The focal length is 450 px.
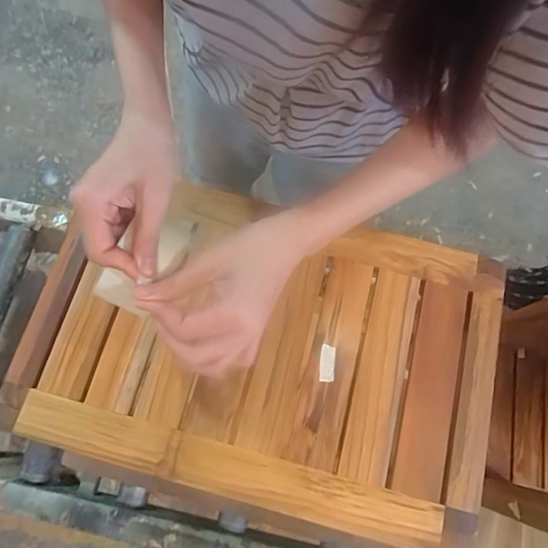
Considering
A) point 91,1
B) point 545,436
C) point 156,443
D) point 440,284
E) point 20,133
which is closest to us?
point 156,443

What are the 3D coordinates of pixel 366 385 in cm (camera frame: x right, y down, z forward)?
(9.3, 11.2, 45.0)

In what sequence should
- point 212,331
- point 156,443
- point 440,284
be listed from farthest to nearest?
point 440,284, point 156,443, point 212,331

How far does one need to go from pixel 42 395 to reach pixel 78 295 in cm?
10.5

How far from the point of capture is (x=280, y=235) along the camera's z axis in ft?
1.063

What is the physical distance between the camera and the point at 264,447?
434mm

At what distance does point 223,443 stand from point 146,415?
81mm

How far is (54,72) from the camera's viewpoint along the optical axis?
5.178ft

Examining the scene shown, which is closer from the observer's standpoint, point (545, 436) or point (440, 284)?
point (440, 284)

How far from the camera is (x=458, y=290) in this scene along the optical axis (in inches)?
18.93

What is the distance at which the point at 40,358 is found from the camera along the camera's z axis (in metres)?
0.458

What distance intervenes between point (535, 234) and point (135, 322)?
1422 millimetres

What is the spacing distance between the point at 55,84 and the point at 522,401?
1684 millimetres

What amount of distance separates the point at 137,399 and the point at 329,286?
0.746 feet

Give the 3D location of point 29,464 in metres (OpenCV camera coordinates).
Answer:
(-0.484, 0.376, 0.884)

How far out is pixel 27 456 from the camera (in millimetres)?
895

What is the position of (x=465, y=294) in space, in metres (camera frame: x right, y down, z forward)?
(0.205, 0.022, 0.480)

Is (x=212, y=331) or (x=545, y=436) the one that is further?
(x=545, y=436)

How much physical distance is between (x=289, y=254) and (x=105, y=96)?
1.484 m

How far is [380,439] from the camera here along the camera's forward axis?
435 millimetres

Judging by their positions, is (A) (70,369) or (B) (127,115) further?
(A) (70,369)

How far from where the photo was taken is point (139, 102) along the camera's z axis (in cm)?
32.3

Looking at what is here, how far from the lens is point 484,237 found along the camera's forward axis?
142.5cm
